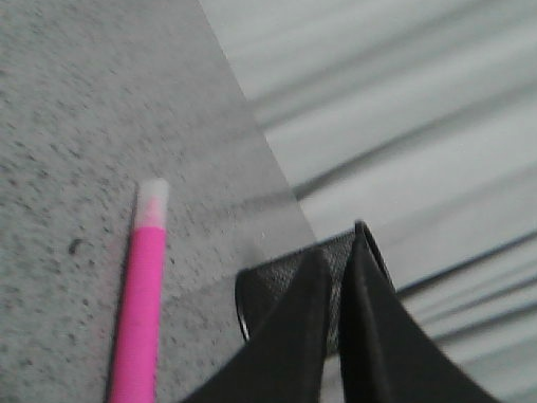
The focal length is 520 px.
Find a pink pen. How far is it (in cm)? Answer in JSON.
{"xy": [132, 385], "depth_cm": 20.1}
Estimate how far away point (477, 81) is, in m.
0.631
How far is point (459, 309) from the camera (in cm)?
82.4
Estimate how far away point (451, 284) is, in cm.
78.9
